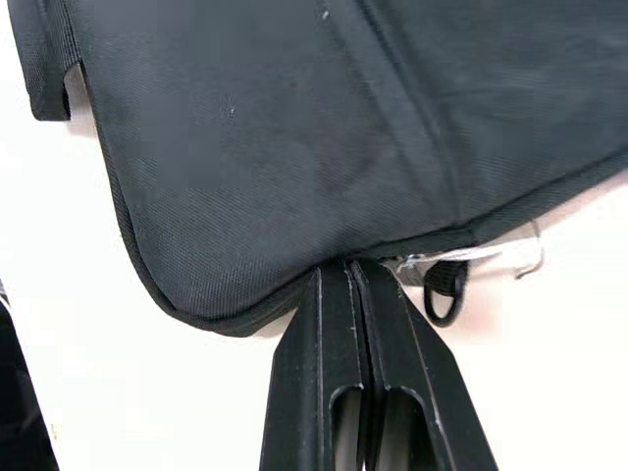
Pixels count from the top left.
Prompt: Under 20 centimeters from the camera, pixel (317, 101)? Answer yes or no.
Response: yes

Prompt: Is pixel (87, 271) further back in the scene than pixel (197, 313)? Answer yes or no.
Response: yes

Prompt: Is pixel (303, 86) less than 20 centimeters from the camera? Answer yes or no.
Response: yes

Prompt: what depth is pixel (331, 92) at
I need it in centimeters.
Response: about 10.5 centimeters

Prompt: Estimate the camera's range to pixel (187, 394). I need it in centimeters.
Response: about 12.9 centimeters

